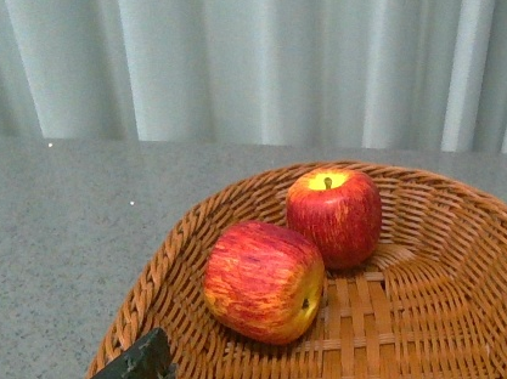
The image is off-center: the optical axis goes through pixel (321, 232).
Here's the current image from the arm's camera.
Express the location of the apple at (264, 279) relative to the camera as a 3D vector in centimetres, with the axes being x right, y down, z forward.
(-3.1, 2.5, 25.9)
